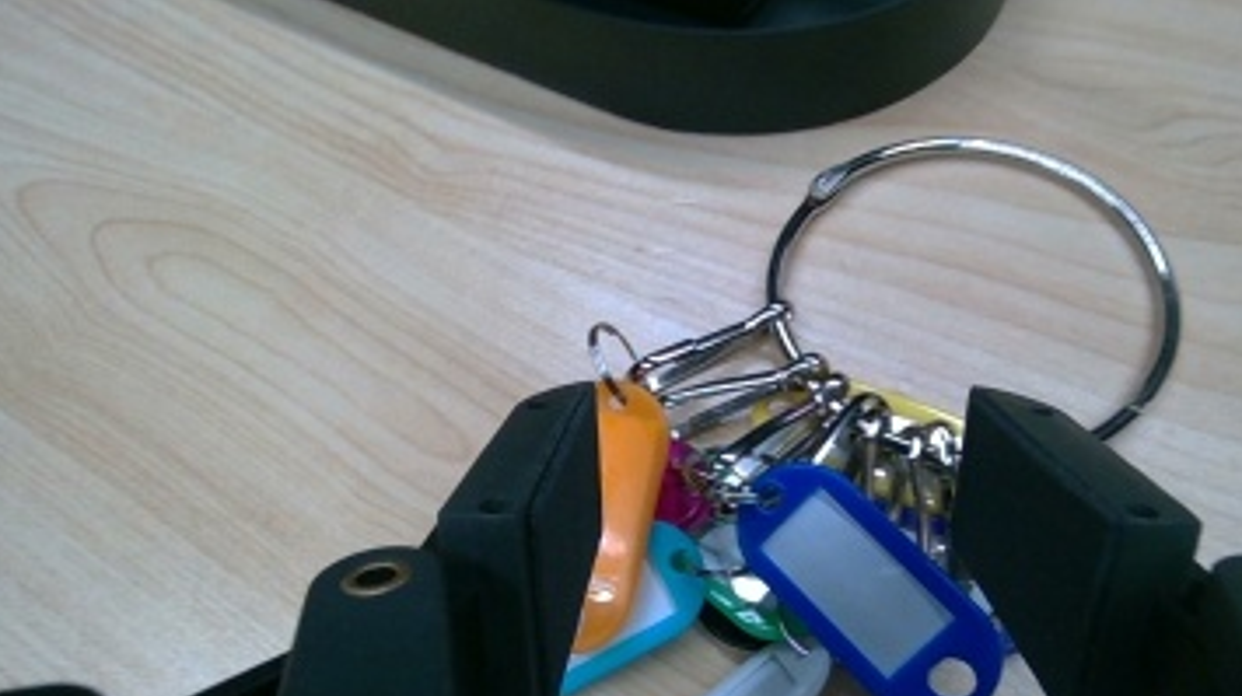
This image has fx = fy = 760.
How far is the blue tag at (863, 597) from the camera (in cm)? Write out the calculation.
Physical size ~ 2.0 cm
Opposite edges: (822, 639), (914, 547)
Size in the image = sqrt((914 - 822)**2 + (639 - 547)**2) = 130 px
Distance from the camera = focal length * physical size / size in the image = 760 * 2.0 / 130 = 11.7 cm
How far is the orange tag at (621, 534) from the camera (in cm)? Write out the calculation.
Physical size ~ 4.3 cm
Opposite edges: (612, 634), (636, 387)
Size in the image = sqrt((636 - 612)**2 + (634 - 387)**2) = 248 px
Distance from the camera = focal length * physical size / size in the image = 760 * 4.3 / 248 = 13.2 cm
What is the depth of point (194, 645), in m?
0.143
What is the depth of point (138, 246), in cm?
18.7
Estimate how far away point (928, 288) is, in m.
0.169
